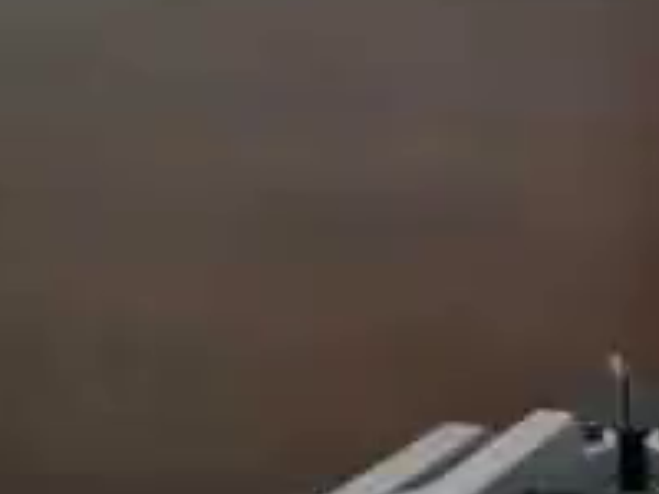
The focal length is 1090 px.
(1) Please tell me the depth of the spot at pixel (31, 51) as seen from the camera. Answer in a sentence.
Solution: The spot at pixel (31, 51) appears at a camera distance of 33.5 cm.
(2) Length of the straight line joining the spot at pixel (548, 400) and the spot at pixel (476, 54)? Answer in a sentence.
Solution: The direct distance between the spot at pixel (548, 400) and the spot at pixel (476, 54) works out to 13.2 cm.
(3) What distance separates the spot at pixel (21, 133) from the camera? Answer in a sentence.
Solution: From the viewpoint of this photo, the spot at pixel (21, 133) is 31.1 cm away.
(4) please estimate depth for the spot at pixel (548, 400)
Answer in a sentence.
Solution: The spot at pixel (548, 400) is at a depth of 25.4 cm.
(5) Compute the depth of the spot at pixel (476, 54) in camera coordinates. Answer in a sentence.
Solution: The image puts the spot at pixel (476, 54) at a depth of 34.3 cm.
